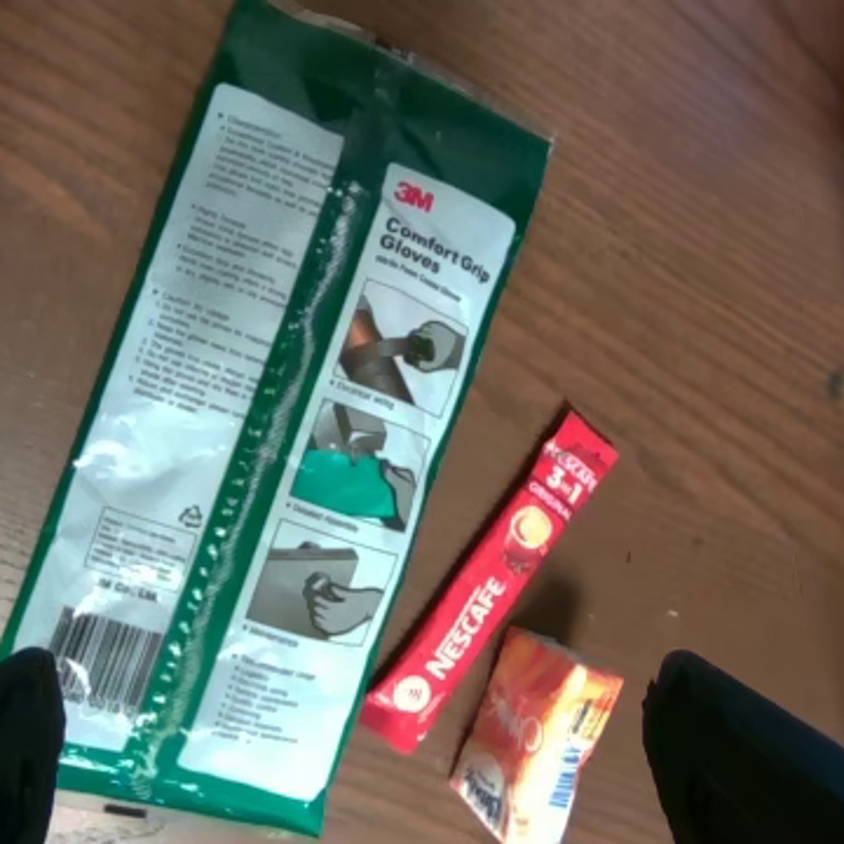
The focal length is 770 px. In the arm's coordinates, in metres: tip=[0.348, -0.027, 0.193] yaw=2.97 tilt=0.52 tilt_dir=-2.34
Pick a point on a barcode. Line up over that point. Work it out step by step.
Barcode: pixel (104, 652)
Going straight down, the gripper lands at: (185, 499)
Gap right in the image ≈ -0.028 m
Gap up in the image ≈ -0.054 m
Image right, in the arm's axes = (cos(yaw), sin(yaw)) = (cos(2.97), sin(2.97)) = (-0.985, 0.171)
Image up, in the arm's axes = (-sin(yaw), cos(yaw)) = (-0.171, -0.985)
Move = gap right × image right + gap up × image up = -0.028 × (-0.985, 0.171) + (-0.054) × (-0.171, -0.985) = (0.037, 0.048) m
Goal = tip + move = (0.348, -0.027) + (0.037, 0.048) = (0.385, 0.021) m
Distance to move = √(0.037² + 0.048²) = 0.061 m
Lined up to begin with (within 0.02 m)? 0.061 ≥ 0.02, so no
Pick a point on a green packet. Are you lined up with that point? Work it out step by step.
Green packet: pixel (345, 209)
Going straight down, the gripper lands at: (185, 499)
Gap right in the image ≈ 0.059 m
Gap up in the image ≈ 0.107 m
Image right, in the arm's axes = (cos(yaw), sin(yaw)) = (cos(2.97), sin(2.97)) = (-0.985, 0.171)
Image up, in the arm's axes = (-sin(yaw), cos(yaw)) = (-0.171, -0.985)
Move = gap right × image right + gap up × image up = 0.059 × (-0.985, 0.171) + 0.107 × (-0.171, -0.985) = (-0.076, -0.095) m
Goal = tip + move = (0.348, -0.027) + (-0.076, -0.095) = (0.272, -0.122) m
Distance to move = √((-0.076)² + (-0.095)²) = 0.122 m
Lined up (within 0.02 m)? 0.122 ≥ 0.02, so no
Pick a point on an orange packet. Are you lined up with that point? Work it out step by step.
Orange packet: pixel (547, 702)
Going straight down, the gripper lands at: (185, 499)
Gap right in the image ≈ 0.130 m
Gap up in the image ≈ -0.077 m
Image right, in the arm's axes = (cos(yaw), sin(yaw)) = (cos(2.97), sin(2.97)) = (-0.985, 0.171)
Image up, in the arm's axes = (-sin(yaw), cos(yaw)) = (-0.171, -0.985)
Move = gap right × image right + gap up × image up = 0.130 × (-0.985, 0.171) + (-0.077) × (-0.171, -0.985) = (-0.115, 0.098) m
Goal = tip + move = (0.348, -0.027) + (-0.115, 0.098) = (0.233, 0.071) m
Distance to move = √((-0.115)² + 0.098²) = 0.151 m
Lined up (within 0.02 m)? 0.151 ≥ 0.02, so no
